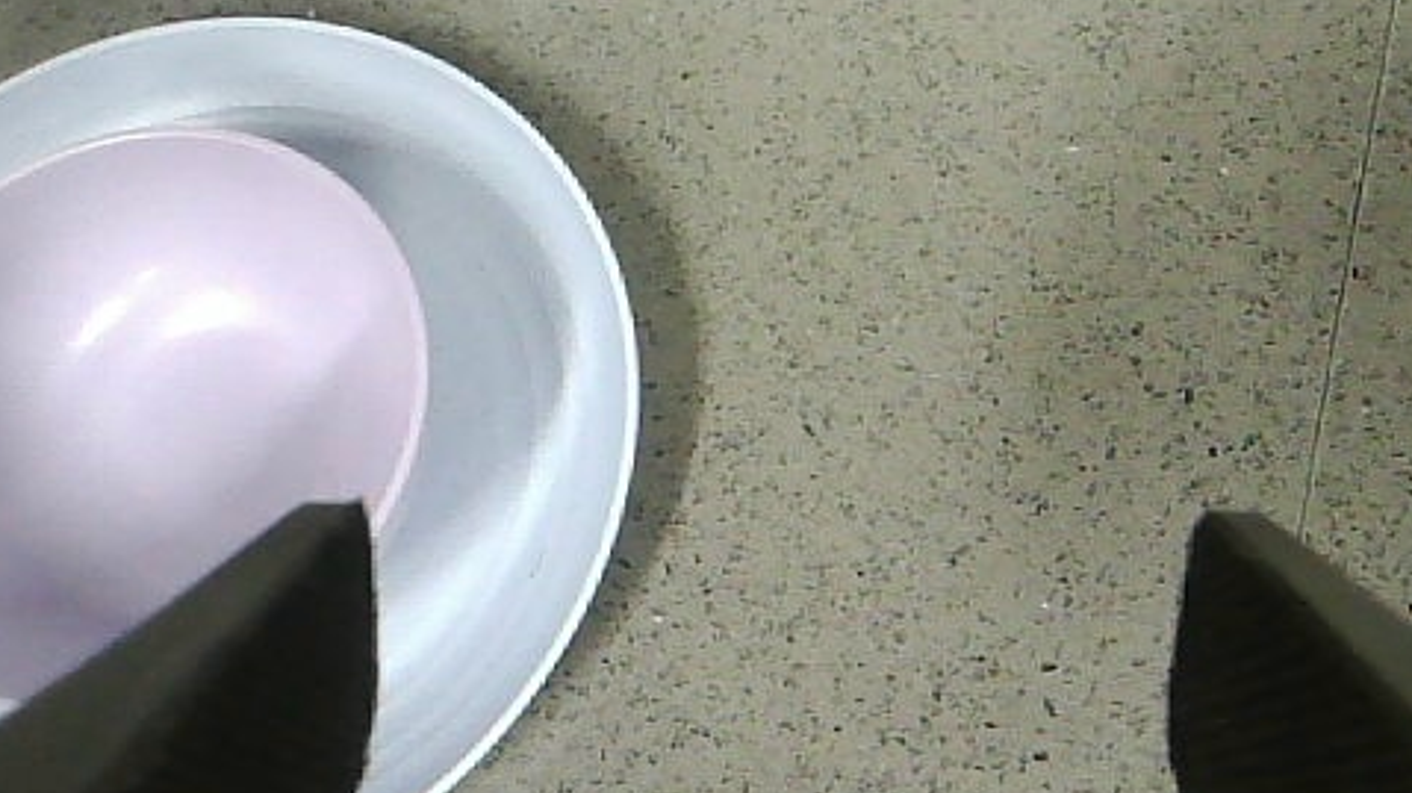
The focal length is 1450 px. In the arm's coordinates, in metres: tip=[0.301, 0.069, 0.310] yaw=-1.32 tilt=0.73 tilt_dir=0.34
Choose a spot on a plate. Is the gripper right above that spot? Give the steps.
Plate: at (502, 532)
Going straight down, the gripper lands at: (844, 729)
Error right in the image ≈ -0.084 m
Error up in the image ≈ 0.045 m
Image right, in the arm's axes = (cos(yaw), sin(yaw)) = (cos(-1.32), sin(-1.32)) = (0.248, -0.969)
Image up, in the arm's axes = (-sin(yaw), cos(yaw)) = (0.969, 0.248)
Move = error right * image right + error up * image up = -0.084 * (0.248, -0.969) + 0.045 * (0.969, 0.248) = (0.023, 0.093) m
Target = tip + move = (0.301, 0.069) + (0.023, 0.093) = (0.324, 0.162) m
Length of the move = sqrt(0.023^2 + 0.093^2) = 0.096 m
Lined up (within 0.02 m)? 0.096 >= 0.02, so no
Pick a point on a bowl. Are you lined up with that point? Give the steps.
Bowl: at (154, 346)
Going straight down, the gripper lands at: (844, 729)
Error right in the image ≈ -0.178 m
Error up in the image ≈ 0.093 m
Image right, in the arm's axes = (cos(yaw), sin(yaw)) = (cos(-1.32), sin(-1.32)) = (0.248, -0.969)
Image up, in the arm's axes = (-sin(yaw), cos(yaw)) = (0.969, 0.248)
Move = error right * image right + error up * image up = -0.178 * (0.248, -0.969) + 0.093 * (0.969, 0.248) = (0.046, 0.196) m
Target = tip + move = (0.301, 0.069) + (0.046, 0.196) = (0.347, 0.265) m
Length of the move = sqrt(0.046^2 + 0.196^2) = 0.201 m
Lined up (within 0.02 m)? 0.201 >= 0.02, so no
